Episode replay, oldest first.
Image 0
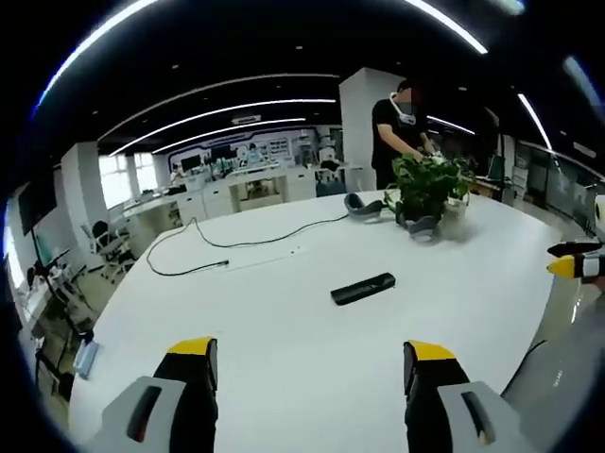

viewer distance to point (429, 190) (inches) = 22.5
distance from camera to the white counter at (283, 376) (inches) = 9.8
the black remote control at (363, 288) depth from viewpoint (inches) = 15.9
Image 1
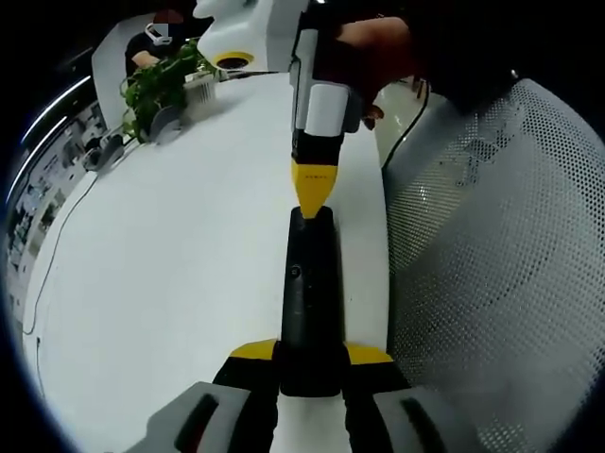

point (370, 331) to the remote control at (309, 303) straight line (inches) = 2.0
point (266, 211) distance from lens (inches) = 7.6
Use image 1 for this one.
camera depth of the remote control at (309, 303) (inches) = 4.8
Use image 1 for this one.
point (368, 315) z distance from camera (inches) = 5.3
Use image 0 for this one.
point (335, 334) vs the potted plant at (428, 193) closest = point (335, 334)
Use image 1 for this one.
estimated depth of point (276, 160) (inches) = 9.8
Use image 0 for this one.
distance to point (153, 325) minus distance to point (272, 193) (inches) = -154.7
